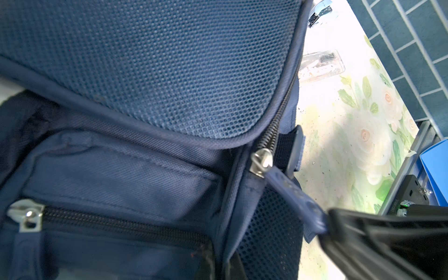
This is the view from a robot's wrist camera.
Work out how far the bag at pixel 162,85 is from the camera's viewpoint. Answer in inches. Somewhere near 2.7 inches.
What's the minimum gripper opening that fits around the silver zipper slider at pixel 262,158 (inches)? Just about 0.4 inches.
